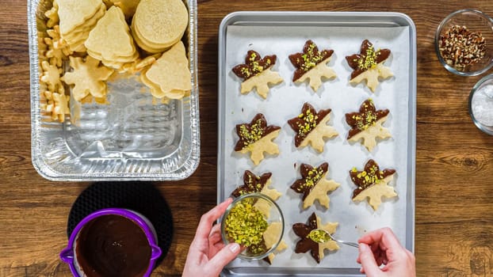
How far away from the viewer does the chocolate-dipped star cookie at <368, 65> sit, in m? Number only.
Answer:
1.013
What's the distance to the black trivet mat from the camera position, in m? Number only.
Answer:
1.001
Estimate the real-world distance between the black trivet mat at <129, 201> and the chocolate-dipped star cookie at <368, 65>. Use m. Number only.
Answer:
0.461
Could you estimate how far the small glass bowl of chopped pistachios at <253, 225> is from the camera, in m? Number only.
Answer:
0.938
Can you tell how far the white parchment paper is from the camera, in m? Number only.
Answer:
1.027
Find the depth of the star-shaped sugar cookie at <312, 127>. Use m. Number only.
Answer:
1.013
